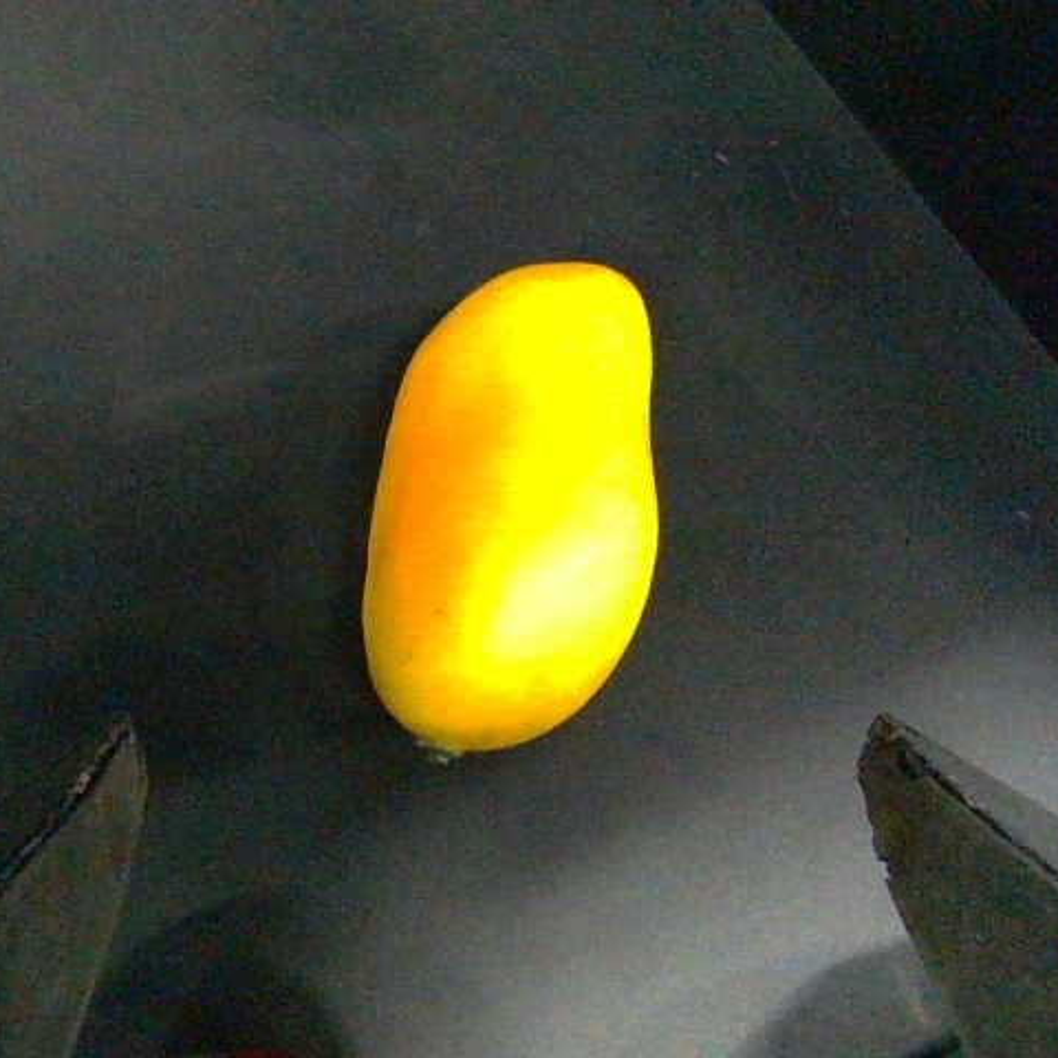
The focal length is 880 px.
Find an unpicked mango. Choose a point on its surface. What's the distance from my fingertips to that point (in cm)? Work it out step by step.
Where the fingertips would meet: pixel (481, 736), depth ≈ 10.0 cm
Unpicked mango: pixel (516, 505), depth ≈ 16.7 cm
Forward = object depth - fingertip depth = 16.7 - 10.0 = 6.7 cm
Right of the fingertips ≈ 1.2 cm
Down from the fingertips ≈ -2.9 cm
Distance = √(forward² + right² + down²) = √(6.7² + 1.2² + (-2.9)²) = 7.4 cm
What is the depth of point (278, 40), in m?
0.280
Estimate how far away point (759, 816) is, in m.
0.194
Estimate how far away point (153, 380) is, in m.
0.235
